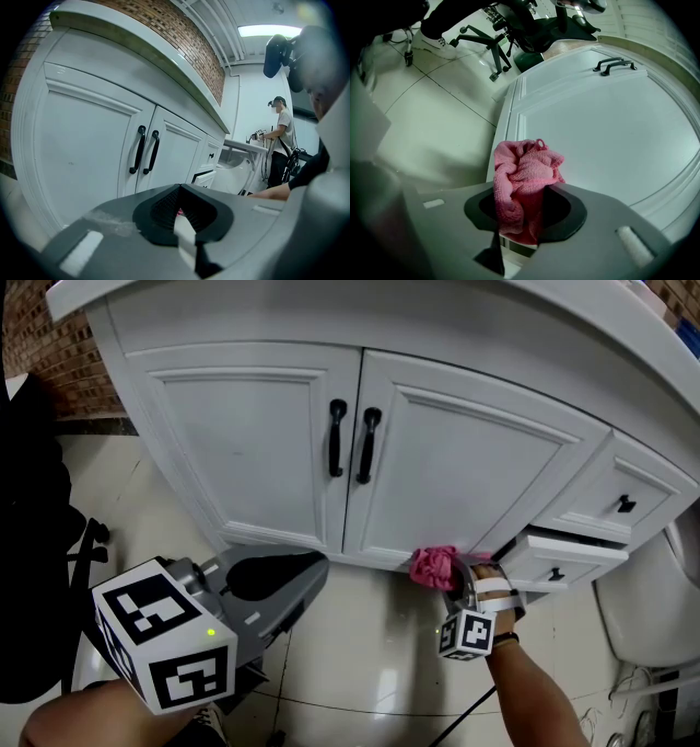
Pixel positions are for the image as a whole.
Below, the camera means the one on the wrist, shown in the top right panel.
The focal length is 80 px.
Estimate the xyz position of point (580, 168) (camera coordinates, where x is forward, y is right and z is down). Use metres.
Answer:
(0.086, 0.065, 0.037)

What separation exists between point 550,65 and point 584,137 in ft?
1.161

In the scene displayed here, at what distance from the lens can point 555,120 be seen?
13.9cm

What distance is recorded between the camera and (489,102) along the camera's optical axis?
45.9cm

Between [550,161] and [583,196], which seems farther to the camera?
[550,161]

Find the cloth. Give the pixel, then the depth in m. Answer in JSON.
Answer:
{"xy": [525, 175], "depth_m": 0.079}

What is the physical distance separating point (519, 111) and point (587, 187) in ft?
0.666

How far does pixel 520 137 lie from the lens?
0.165m

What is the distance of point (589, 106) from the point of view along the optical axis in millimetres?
113

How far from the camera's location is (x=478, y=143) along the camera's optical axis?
0.332 meters

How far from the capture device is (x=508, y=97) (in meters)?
0.311

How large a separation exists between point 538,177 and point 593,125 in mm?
105

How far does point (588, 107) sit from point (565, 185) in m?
0.127

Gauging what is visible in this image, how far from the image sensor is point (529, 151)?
4.02 inches

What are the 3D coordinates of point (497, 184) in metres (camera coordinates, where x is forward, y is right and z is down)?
(0.071, -0.028, 0.045)

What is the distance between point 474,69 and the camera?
0.404 m

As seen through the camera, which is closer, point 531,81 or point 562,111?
point 562,111

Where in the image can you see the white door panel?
(612, 137)

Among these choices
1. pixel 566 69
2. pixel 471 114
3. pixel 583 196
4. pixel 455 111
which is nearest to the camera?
pixel 583 196
